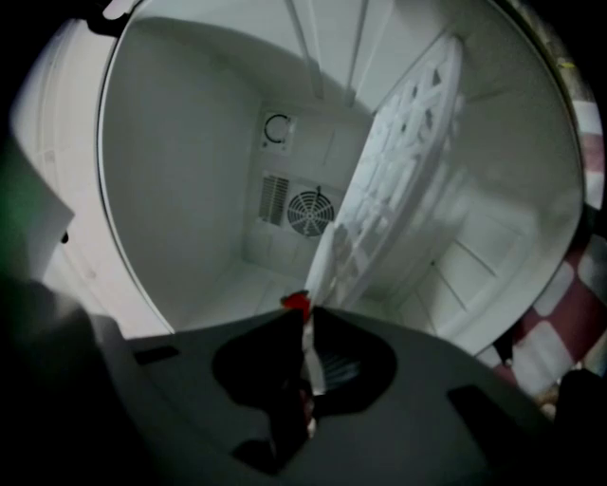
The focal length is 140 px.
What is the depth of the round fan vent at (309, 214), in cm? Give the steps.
True size: about 8.2 cm
Endpoints: (290, 225), (330, 202)
Apparent size = sqrt((330 - 290)^2 + (225 - 202)^2) = 46 px
Depth = focal length * true size / apparent size = 140 * 8.2 / 46 = 25.0 cm
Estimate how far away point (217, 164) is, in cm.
15.7
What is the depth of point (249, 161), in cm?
21.7
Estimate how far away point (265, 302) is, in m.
0.260
